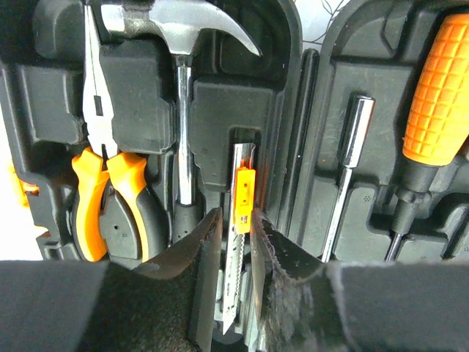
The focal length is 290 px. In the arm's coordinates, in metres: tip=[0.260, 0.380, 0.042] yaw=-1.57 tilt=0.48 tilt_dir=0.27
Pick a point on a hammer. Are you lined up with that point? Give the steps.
Hammer: at (178, 21)
Spot straight below the gripper: (237, 210)
Offset right in the image ≈ -0.026 m
Offset up in the image ≈ 0.090 m
Image right, in the arm's axes = (cos(yaw), sin(yaw)) = (cos(-1.57), sin(-1.57)) = (0.001, -1.000)
Image up, in the arm's axes = (-sin(yaw), cos(yaw)) = (1.000, 0.001)
Move = offset right × image right + offset up × image up = -0.026 × (0.001, -1.000) + 0.090 × (1.000, 0.001) = (0.090, 0.026) m
New position = tip + move = (0.260, 0.380) + (0.090, 0.026) = (0.350, 0.406) m
Length of the move = √(0.090² + 0.026²) = 0.094 m
Lined up (within 0.02 m)? 0.094 ≥ 0.02, so no
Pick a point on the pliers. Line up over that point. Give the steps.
Pliers: at (126, 166)
Spot straight below the gripper: (237, 210)
Offset right in the image ≈ -0.062 m
Offset up in the image ≈ 0.020 m
Image right, in the arm's axes = (cos(yaw), sin(yaw)) = (cos(-1.57), sin(-1.57)) = (0.001, -1.000)
Image up, in the arm's axes = (-sin(yaw), cos(yaw)) = (1.000, 0.001)
Move = offset right × image right + offset up × image up = -0.062 × (0.001, -1.000) + 0.020 × (1.000, 0.001) = (0.020, 0.062) m
New position = tip + move = (0.260, 0.380) + (0.020, 0.062) = (0.280, 0.442) m
Length of the move = √(0.020² + 0.062²) = 0.065 m
Lined up already (within 0.02 m)? 0.065 ≥ 0.02, so no
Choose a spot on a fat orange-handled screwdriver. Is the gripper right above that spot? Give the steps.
Fat orange-handled screwdriver: at (437, 131)
Spot straight below the gripper: (237, 210)
Offset right in the image ≈ 0.089 m
Offset up in the image ≈ 0.045 m
Image right, in the arm's axes = (cos(yaw), sin(yaw)) = (cos(-1.57), sin(-1.57)) = (0.001, -1.000)
Image up, in the arm's axes = (-sin(yaw), cos(yaw)) = (1.000, 0.001)
Move = offset right × image right + offset up × image up = 0.089 × (0.001, -1.000) + 0.045 × (1.000, 0.001) = (0.045, -0.089) m
New position = tip + move = (0.260, 0.380) + (0.045, -0.089) = (0.305, 0.291) m
Length of the move = √(0.045² + (-0.089)²) = 0.100 m
Lined up (within 0.02 m)? 0.100 ≥ 0.02, so no
